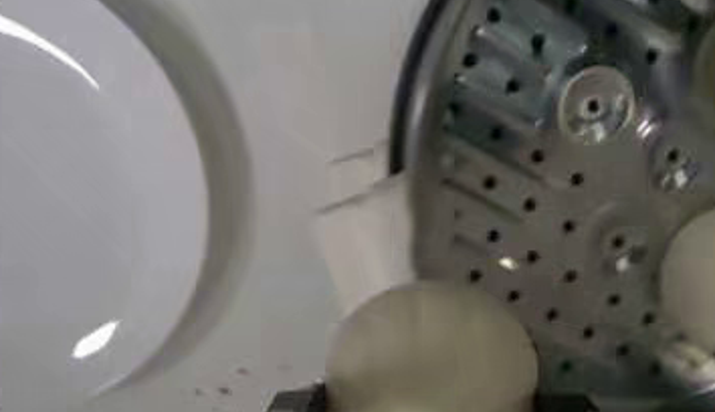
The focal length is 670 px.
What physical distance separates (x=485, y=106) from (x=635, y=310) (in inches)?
5.66

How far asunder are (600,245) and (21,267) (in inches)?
15.08

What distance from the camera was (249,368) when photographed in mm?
506

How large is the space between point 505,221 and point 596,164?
0.054 meters

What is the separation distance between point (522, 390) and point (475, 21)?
176mm

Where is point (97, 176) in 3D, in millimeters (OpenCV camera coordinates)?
(-173, -19, 460)

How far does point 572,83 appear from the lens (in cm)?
32.7

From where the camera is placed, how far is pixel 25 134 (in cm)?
45.2

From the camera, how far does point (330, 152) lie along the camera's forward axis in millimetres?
473

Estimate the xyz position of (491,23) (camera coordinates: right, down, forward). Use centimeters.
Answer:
(6.4, -8.6, 31.9)

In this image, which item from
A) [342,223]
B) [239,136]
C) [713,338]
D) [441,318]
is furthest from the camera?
[239,136]

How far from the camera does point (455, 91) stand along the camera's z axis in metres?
0.325

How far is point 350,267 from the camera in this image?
11.84 inches

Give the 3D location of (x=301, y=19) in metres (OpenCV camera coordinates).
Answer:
(-0.036, -0.122, 0.450)

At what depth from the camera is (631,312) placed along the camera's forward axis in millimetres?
361

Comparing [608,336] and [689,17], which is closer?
[689,17]

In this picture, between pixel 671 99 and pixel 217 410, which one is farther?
pixel 217 410

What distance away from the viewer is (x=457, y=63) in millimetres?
321

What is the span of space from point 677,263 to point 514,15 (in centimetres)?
15.5

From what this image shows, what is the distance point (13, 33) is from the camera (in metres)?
0.433

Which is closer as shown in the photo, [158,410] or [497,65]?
[497,65]

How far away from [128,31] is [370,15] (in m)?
0.154

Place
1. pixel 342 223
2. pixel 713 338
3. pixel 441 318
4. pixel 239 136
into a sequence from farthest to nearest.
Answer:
1. pixel 239 136
2. pixel 713 338
3. pixel 342 223
4. pixel 441 318
